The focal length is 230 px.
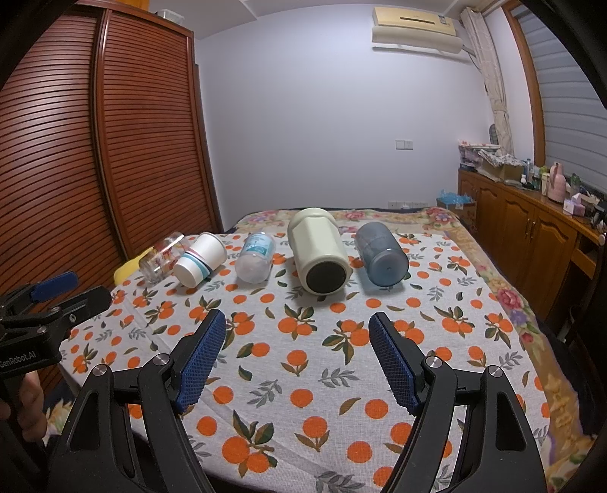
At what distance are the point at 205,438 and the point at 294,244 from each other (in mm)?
284

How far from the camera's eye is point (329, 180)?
2177mm

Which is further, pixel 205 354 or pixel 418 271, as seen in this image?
pixel 418 271

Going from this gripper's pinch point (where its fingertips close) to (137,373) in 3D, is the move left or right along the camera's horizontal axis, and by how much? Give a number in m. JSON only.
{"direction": "left", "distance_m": 0.060}

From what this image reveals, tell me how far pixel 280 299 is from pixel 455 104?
2472 mm

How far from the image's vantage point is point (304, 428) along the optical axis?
0.155 metres

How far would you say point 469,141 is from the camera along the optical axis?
5.451ft

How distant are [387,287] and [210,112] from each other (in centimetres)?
251.4

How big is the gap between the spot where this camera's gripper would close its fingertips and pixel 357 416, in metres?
0.122

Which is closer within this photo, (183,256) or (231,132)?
(183,256)

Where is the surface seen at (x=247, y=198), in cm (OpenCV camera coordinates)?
(-53.2, -56.9, 241.9)

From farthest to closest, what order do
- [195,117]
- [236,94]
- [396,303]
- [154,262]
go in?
[236,94], [195,117], [154,262], [396,303]

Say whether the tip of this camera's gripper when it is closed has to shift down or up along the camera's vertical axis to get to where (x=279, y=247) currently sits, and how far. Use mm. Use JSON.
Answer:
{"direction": "up", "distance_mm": 45}

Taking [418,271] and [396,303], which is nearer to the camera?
[396,303]

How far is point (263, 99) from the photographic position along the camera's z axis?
6.237 ft

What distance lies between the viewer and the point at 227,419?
163 millimetres

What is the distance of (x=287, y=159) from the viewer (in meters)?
2.156

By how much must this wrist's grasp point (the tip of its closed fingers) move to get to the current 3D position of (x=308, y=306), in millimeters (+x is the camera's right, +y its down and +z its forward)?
(13, 37, 173)

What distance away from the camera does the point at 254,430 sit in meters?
0.154

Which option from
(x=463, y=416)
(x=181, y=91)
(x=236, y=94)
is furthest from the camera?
(x=236, y=94)

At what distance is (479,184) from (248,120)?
87.33 inches

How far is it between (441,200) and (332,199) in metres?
1.060

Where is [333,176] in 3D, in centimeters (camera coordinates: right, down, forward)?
(35.0, -71.7, 215.4)

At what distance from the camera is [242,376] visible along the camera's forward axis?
0.687 ft

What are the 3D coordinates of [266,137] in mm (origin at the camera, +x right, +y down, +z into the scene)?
(-297, -1118, 2080)

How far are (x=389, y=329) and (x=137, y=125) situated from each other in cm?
115.8

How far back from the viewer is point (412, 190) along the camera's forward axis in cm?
205.4
